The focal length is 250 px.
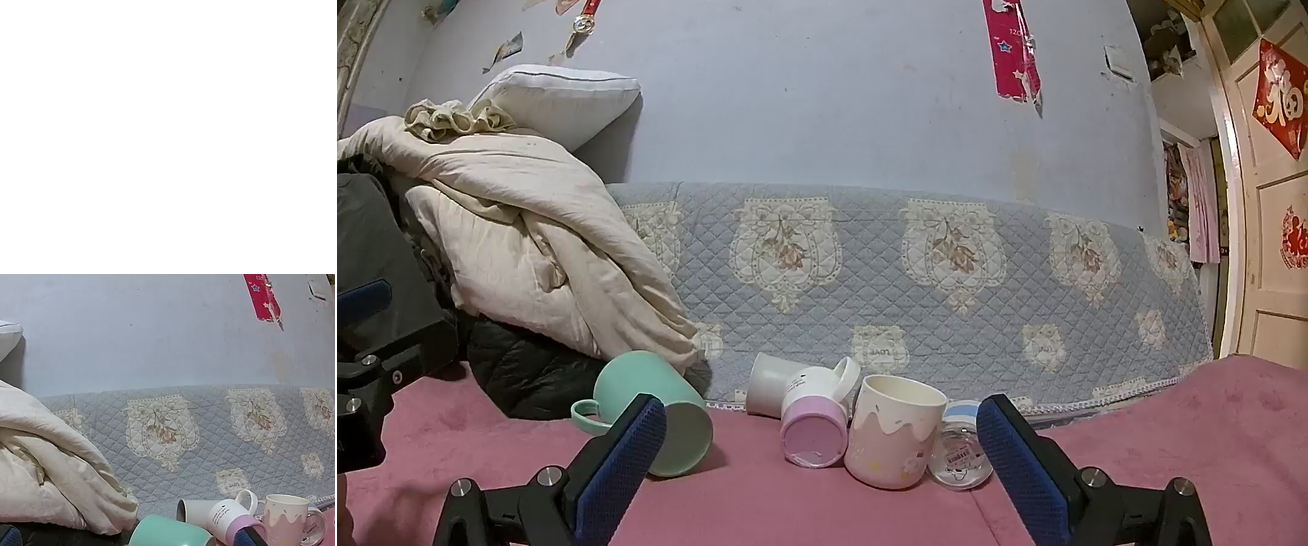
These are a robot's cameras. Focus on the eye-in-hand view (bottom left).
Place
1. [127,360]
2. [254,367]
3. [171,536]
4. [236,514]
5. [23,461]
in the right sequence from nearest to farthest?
[171,536] < [23,461] < [236,514] < [127,360] < [254,367]

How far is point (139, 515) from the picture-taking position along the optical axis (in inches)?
20.32

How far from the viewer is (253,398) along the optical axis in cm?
71.0

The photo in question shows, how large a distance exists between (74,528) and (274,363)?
2.661 feet

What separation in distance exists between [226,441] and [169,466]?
16.8 centimetres

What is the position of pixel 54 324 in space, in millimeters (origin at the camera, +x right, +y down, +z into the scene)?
(-349, -292, 724)

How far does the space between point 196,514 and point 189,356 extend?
50.2 cm

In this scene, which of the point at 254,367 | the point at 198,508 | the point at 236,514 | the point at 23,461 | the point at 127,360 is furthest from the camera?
the point at 254,367

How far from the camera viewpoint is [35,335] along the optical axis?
0.71m

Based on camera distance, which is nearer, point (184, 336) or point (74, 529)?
point (74, 529)

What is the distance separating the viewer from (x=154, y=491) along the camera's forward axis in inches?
22.42

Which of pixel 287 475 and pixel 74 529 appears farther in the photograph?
pixel 287 475

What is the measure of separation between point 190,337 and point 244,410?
0.28 meters

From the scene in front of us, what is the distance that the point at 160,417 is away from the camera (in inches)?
25.60

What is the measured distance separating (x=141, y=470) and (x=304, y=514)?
0.39 meters

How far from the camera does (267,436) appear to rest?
67.3 cm

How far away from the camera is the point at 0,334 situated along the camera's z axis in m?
0.54

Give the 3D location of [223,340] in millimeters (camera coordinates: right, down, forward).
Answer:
(191, -234, 811)

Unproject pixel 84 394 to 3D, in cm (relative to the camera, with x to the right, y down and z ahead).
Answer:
(-22.2, -4.5, 65.4)

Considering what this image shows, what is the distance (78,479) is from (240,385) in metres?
0.55

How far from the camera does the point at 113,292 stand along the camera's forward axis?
770 mm

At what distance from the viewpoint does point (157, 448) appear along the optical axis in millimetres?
619

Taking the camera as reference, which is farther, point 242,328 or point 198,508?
point 242,328
